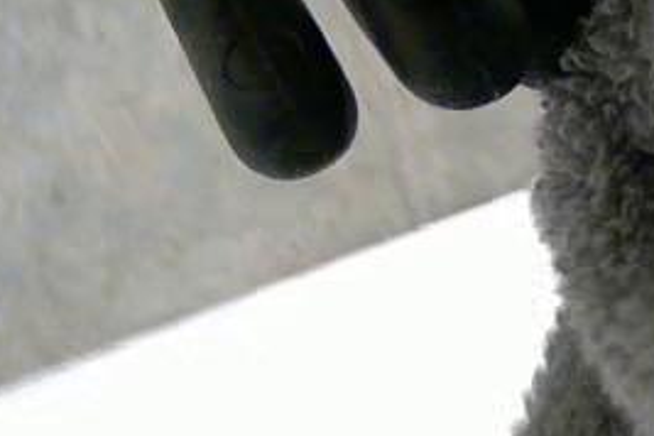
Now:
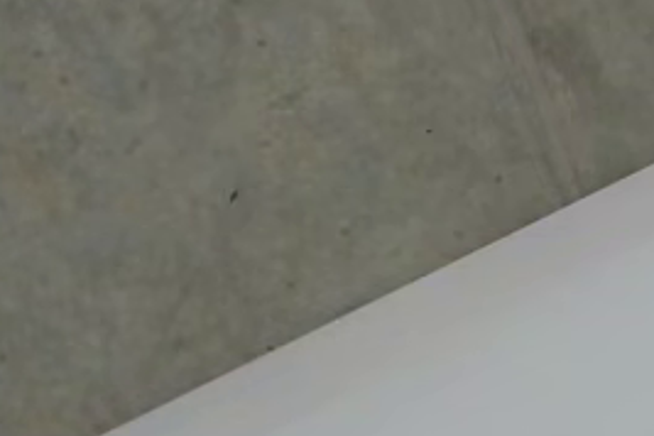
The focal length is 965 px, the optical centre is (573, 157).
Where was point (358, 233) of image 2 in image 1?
[189, 243]
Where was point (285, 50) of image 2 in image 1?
[126, 45]
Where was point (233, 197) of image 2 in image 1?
[54, 196]
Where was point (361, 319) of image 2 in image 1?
[181, 336]
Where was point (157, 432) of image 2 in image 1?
out of view
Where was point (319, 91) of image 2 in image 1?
[160, 93]
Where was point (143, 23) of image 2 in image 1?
out of view
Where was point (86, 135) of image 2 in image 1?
out of view
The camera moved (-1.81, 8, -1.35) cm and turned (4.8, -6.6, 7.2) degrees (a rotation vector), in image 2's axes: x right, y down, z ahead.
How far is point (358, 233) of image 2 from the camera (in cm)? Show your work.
In image 1: (189, 243)
Lens distortion: small
Corrected for the turn = (189, 243) rotated by (-4.8, 6.6, -7.2) degrees = (327, 360)
Shift in y = 360 - 233 = 127 px
Pixels from centre = 360 - 157 = 203 px
Depth = (focal length × move down - pixels from centre × move ahead) / shift = (965 × 8 - 203 × (-1.35)) / 127 = (7720 - (-274.05)) / 127 = 7994.05 / 127 = 62.9 cm
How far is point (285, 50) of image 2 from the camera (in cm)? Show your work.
In image 1: (126, 45)
Lens distortion: small
Corrected for the turn = (126, 45) rotated by (-4.8, 6.6, -7.2) degrees = (251, 177)
Shift in y = 177 - 50 = 127 px
Pixels from centre = 177 - 157 = 20 px
Depth = (focal length × move down - pixels from centre × move ahead) / shift = (965 × 8 - 20 × (-1.35)) / 127 = (7720 - (-27)) / 127 = 7747 / 127 = 61.0 cm
